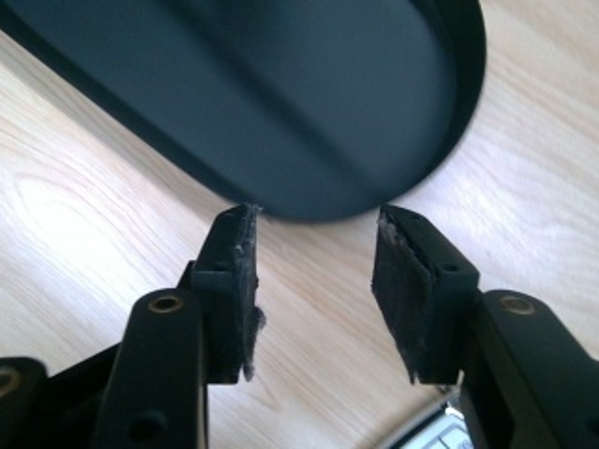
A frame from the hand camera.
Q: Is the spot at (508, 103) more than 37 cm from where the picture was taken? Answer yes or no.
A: No.
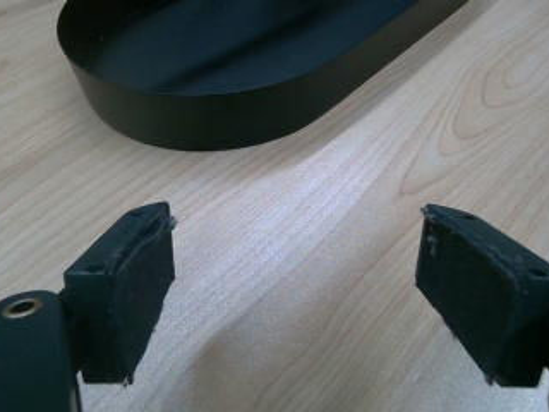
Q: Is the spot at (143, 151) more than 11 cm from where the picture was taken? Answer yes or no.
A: Yes.
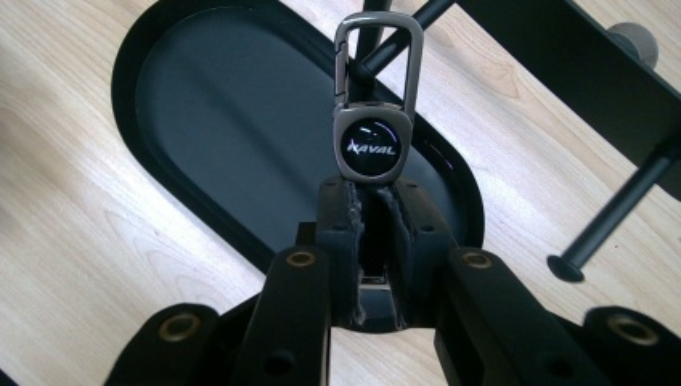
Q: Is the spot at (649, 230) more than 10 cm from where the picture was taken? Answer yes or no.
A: Yes.
